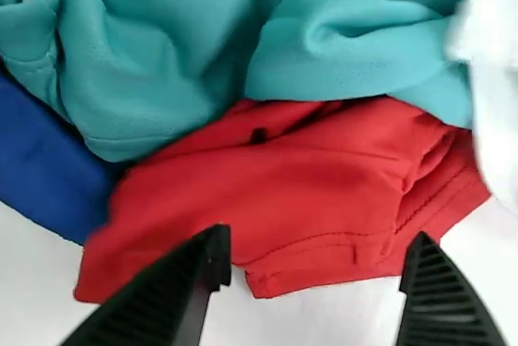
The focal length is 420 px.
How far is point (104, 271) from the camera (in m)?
0.130
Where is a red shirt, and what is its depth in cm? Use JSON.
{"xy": [306, 179], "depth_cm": 13.6}
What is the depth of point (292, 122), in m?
0.137
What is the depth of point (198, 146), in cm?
14.7
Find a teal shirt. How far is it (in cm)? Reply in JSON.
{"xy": [186, 41], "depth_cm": 14.5}
